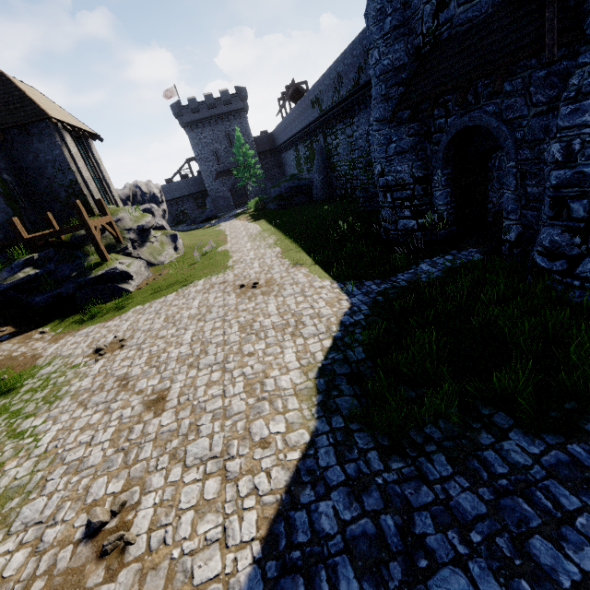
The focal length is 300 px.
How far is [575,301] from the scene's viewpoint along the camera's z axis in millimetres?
6391

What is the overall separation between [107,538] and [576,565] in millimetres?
5503

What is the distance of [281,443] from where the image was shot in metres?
4.82

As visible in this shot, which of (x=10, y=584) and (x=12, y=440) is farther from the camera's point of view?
(x=12, y=440)

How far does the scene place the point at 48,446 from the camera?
6152 millimetres

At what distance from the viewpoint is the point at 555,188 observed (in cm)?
671

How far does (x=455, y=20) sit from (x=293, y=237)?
11741 millimetres

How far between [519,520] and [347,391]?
2.96 meters

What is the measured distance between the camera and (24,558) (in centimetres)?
412

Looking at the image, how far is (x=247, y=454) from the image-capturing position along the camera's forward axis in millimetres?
4781

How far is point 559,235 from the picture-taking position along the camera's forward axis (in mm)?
6914

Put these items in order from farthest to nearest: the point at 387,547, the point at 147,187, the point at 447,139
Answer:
the point at 147,187 → the point at 447,139 → the point at 387,547

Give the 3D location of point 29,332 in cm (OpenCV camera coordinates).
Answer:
(-1139, 160, 1263)

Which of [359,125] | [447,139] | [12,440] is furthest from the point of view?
[359,125]

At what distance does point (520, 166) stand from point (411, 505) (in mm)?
8924

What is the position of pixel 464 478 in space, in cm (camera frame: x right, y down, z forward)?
(229, 249, 400)

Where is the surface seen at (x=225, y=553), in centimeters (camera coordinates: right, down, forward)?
(-85, 315, 360)

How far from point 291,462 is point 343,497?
91 cm

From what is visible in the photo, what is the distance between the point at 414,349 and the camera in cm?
633

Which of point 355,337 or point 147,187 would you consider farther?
point 147,187

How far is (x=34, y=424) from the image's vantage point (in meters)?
7.01

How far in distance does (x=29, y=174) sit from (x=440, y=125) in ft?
75.5
